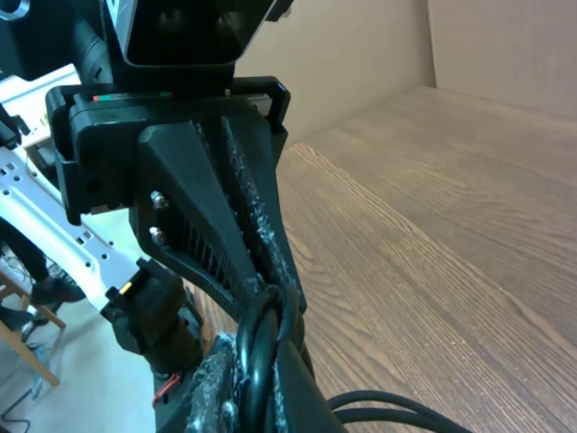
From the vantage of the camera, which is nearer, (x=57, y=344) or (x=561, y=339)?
(x=561, y=339)

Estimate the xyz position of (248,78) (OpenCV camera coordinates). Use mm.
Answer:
(-19, -64, 178)

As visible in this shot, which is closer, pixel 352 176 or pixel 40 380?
pixel 352 176

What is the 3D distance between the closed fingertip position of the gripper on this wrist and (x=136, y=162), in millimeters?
89

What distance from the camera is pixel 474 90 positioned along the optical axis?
0.94m

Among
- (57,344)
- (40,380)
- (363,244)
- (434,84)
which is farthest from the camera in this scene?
(57,344)

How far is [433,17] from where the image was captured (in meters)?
0.97

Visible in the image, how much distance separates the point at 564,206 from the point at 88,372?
2.04m

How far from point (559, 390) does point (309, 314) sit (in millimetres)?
278

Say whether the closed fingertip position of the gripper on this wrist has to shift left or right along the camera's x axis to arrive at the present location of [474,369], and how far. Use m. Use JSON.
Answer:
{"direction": "right", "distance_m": 0.195}

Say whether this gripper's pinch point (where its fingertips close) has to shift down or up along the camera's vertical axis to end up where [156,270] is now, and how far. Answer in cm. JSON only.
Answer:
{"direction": "down", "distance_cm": 2.7}

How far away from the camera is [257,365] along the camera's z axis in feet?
0.26

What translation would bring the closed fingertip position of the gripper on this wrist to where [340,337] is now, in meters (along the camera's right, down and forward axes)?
(0.070, 0.116, 0.395)

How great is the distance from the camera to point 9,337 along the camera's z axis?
5.757 feet

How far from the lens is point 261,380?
0.07 m

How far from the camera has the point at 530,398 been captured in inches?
14.59

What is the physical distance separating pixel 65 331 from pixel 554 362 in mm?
2435

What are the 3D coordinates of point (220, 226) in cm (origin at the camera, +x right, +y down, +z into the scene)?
(-2.3, 0.3, 12.9)

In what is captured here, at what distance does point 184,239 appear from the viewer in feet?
0.51

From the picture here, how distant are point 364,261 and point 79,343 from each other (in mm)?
2031

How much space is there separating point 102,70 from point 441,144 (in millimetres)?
747

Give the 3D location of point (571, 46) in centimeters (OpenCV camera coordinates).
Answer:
(48.0, -29.0, 68.2)

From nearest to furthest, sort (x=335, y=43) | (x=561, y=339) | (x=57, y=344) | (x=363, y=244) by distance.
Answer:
(x=561, y=339)
(x=363, y=244)
(x=335, y=43)
(x=57, y=344)

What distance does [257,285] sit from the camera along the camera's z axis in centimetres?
12.7

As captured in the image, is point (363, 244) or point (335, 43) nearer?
point (363, 244)

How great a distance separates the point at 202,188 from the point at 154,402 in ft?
1.39

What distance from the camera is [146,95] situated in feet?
0.48
